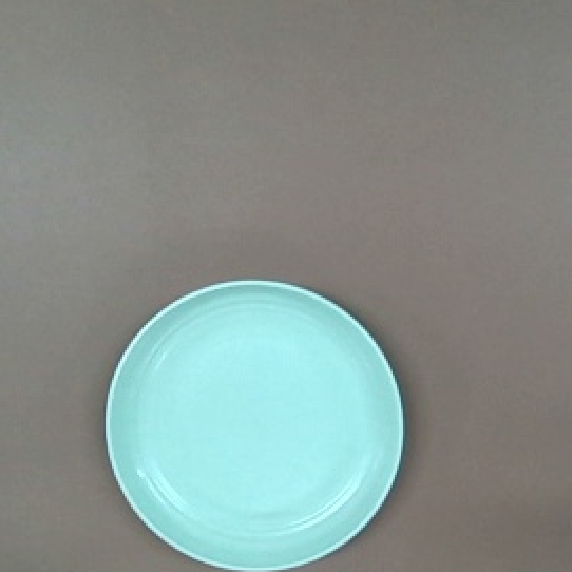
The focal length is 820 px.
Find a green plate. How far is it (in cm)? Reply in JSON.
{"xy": [258, 425], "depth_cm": 56.7}
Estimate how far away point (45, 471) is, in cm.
57.6
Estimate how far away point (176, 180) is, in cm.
54.6
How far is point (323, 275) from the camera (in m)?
0.556
